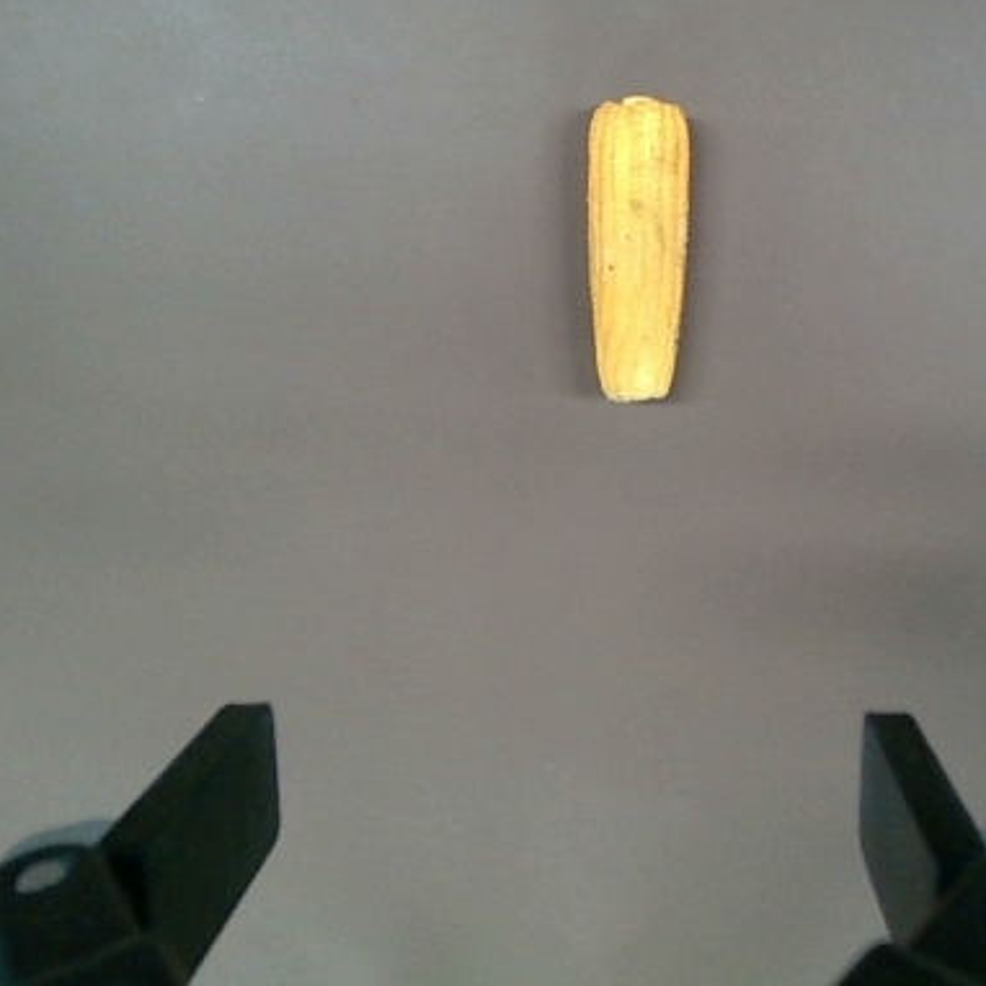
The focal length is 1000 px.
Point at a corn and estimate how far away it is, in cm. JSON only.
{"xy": [638, 251], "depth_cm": 50.2}
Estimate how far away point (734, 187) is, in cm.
54.0
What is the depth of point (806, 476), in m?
0.57
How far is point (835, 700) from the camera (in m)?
0.59
